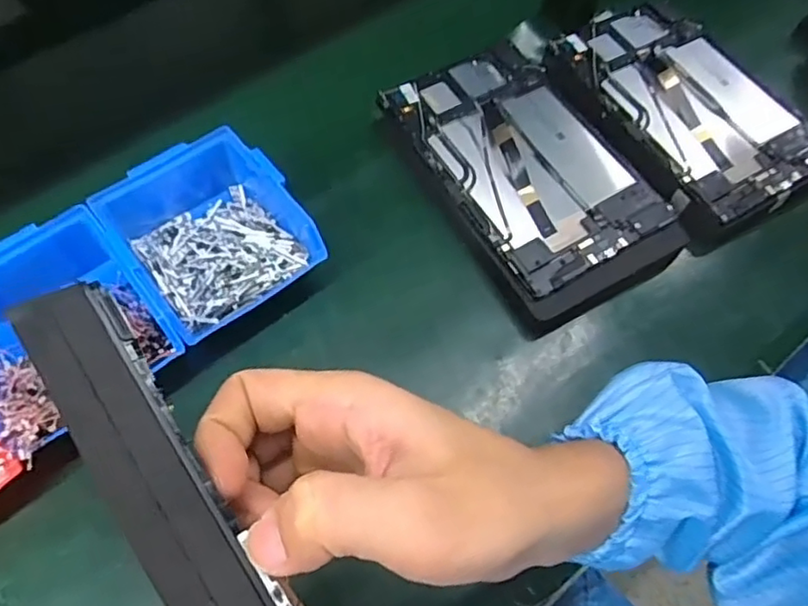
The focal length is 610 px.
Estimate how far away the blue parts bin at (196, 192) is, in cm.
46.9
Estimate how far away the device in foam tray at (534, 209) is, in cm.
52.7
